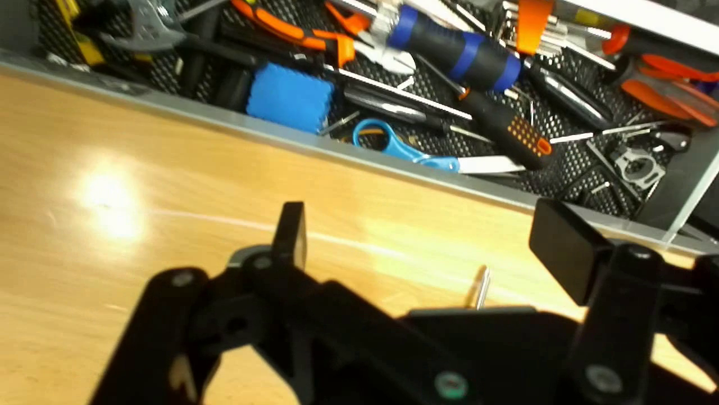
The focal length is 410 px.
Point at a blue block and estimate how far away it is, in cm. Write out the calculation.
Location: (290, 96)
Edges: (251, 86), (329, 109)
Span in pixels = √((329 - 251)² + (109 - 86)²) = 81 px
Physical span ≈ 6.9 cm
Depth = focal length · physical span / span in pixels = 410 · 6.9 / 81 = 34.9 cm
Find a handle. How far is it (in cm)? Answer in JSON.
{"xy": [465, 54], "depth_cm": 36.6}
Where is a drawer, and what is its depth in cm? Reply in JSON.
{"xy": [655, 225], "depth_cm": 43.8}
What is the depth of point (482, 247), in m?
0.370
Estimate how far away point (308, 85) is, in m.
0.361
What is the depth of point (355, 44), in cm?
37.1
